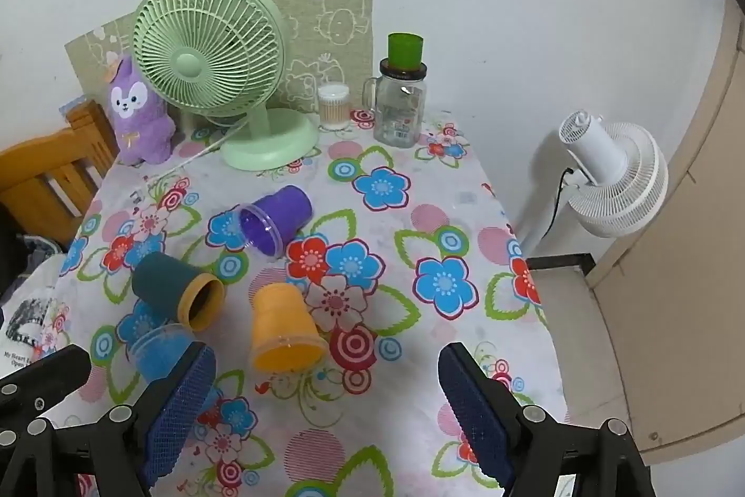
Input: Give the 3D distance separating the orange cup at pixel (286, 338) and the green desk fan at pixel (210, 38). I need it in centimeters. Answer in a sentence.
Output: The distance of the orange cup at pixel (286, 338) from the green desk fan at pixel (210, 38) is about 31.8 centimeters.
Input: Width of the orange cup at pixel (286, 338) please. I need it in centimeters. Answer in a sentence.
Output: The orange cup at pixel (286, 338) has a width of 5.8 centimeters.
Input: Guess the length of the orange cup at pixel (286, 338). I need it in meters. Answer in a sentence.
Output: The longest side of the orange cup at pixel (286, 338) is approximately 0.088 meters.
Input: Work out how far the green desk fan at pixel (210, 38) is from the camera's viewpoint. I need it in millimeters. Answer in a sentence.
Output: The depth of the green desk fan at pixel (210, 38) is 275 millimeters.
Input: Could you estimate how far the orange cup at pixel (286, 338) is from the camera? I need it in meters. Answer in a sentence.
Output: From the viewpoint of this photo, the orange cup at pixel (286, 338) is 0.262 meters away.
